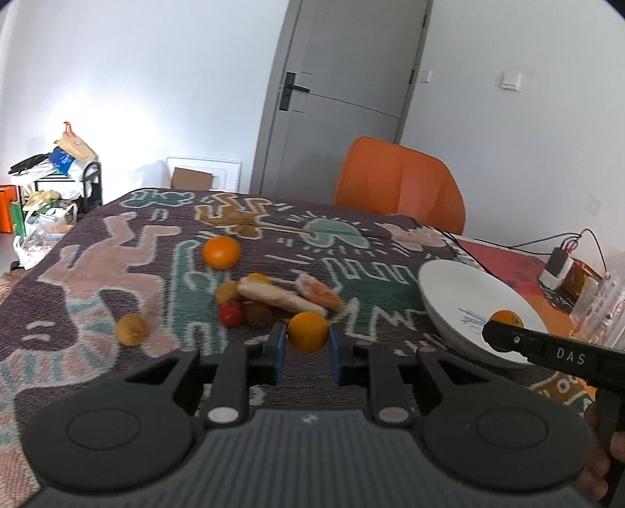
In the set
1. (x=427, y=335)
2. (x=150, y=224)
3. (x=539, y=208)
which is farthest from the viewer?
(x=539, y=208)

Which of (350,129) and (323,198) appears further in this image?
(323,198)

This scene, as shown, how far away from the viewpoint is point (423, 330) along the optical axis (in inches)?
11.82

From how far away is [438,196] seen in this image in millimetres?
887

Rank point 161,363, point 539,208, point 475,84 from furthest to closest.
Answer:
point 475,84 → point 539,208 → point 161,363

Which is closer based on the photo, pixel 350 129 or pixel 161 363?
pixel 161 363

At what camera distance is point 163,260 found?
30.7 cm

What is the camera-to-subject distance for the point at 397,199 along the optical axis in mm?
893

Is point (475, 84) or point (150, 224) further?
point (475, 84)

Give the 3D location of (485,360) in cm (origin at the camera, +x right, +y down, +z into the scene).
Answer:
(18.1, 10.3, 24.8)

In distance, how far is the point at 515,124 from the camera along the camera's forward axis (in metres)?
0.85

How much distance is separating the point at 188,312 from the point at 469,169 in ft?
4.33

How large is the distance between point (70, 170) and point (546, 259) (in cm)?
226.8

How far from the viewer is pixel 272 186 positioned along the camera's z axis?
1741 mm

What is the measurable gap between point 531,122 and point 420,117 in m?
0.82

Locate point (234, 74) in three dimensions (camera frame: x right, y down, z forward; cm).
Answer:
(-41.9, -104.7, 135.2)

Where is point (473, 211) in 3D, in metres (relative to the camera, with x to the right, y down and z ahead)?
(0.722, -0.220, 1.124)

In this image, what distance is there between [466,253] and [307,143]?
53.27 inches

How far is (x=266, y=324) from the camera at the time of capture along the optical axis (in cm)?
25.7

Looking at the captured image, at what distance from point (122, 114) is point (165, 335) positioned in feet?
5.71

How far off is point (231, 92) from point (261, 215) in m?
1.34

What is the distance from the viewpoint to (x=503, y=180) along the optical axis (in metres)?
0.95

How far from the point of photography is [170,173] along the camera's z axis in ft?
4.99
